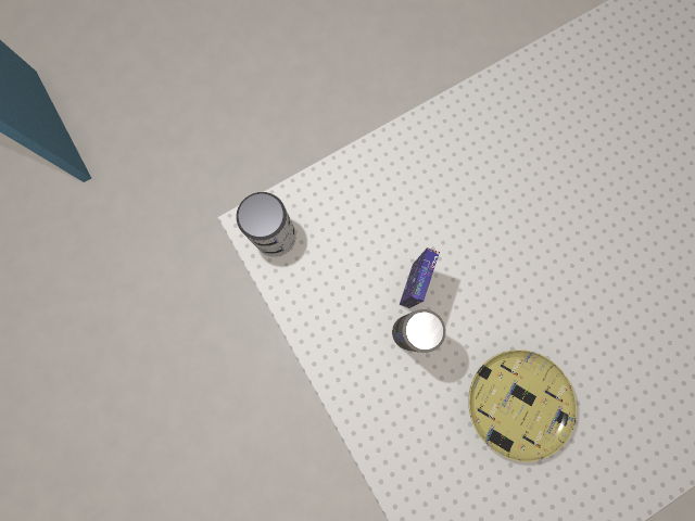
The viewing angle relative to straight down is 10 degrees.
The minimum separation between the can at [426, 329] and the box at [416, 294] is 0.010 m.
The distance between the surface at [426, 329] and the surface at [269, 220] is 0.242 m.
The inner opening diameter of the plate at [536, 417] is 0.152 m.
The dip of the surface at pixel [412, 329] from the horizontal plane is 2 degrees.
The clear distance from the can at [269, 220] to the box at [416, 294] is 0.184 m.
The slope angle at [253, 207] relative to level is 0 degrees.
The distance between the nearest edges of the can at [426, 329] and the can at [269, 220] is 0.196 m.
